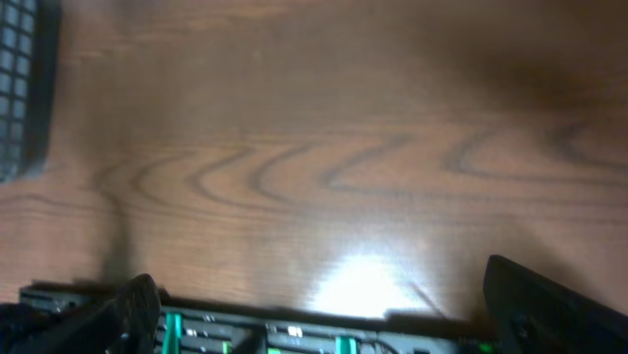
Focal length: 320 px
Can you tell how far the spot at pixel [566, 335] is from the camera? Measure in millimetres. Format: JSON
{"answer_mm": 64}
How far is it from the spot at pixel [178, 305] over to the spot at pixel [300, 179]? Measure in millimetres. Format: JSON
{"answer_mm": 254}
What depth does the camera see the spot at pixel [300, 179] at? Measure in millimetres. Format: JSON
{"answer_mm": 393}
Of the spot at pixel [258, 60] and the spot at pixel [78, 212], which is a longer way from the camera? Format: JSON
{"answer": "spot at pixel [78, 212]"}
